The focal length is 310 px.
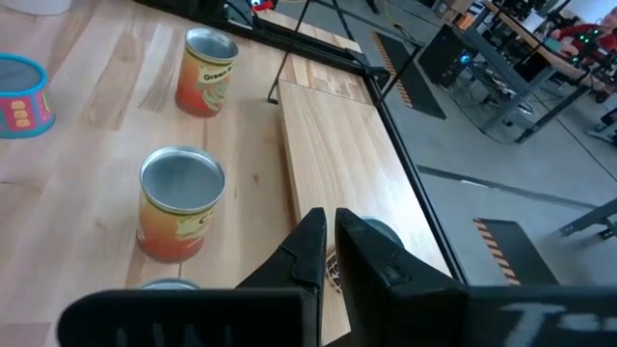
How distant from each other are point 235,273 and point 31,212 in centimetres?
19.5

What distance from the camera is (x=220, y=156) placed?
1.379 ft

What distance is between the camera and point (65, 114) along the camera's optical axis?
0.36 m

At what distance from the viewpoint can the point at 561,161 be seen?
11.459 ft

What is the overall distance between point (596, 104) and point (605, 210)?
3.70 m

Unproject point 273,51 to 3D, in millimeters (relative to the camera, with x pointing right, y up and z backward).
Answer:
(-69, 257, -665)

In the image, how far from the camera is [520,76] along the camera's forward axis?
302.2 centimetres

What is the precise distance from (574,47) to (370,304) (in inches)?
157.49

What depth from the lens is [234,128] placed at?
0.47 metres

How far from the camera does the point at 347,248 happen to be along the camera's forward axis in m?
0.09

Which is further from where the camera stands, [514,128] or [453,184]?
[514,128]

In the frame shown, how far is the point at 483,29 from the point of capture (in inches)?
138.93

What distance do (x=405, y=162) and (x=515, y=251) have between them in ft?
6.43

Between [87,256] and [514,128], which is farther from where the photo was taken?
[514,128]

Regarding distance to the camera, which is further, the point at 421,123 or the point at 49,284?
the point at 421,123

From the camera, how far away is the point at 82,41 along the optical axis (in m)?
0.45

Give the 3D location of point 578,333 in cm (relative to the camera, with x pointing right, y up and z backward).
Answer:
(3.2, -1.9, -3.6)
